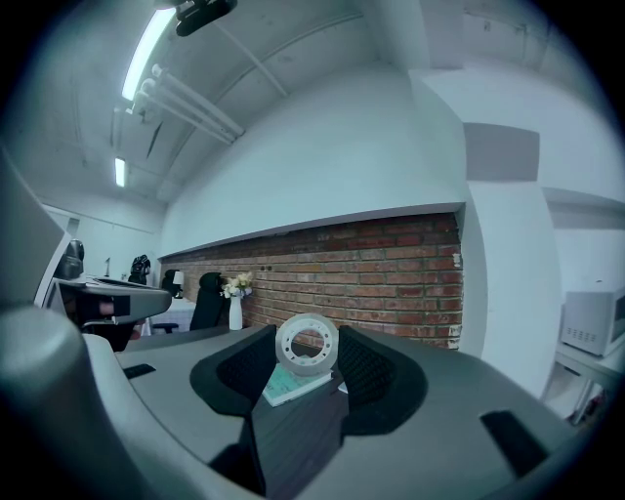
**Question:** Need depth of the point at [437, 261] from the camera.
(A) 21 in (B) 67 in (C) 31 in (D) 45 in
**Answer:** A

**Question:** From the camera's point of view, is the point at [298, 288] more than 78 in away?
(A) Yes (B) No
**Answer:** B

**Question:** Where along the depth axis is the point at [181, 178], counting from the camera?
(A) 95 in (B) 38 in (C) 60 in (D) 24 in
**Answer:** A

